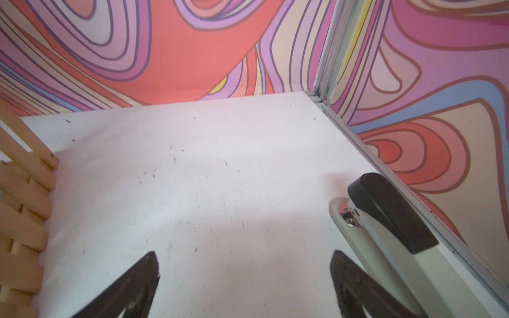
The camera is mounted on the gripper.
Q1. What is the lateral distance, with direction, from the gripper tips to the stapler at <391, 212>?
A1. right 11.6 centimeters

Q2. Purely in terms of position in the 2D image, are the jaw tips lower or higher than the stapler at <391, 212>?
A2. lower

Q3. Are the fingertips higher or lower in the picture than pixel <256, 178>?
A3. lower

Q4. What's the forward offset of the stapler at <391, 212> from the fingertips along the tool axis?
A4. approx. 4.8 centimeters

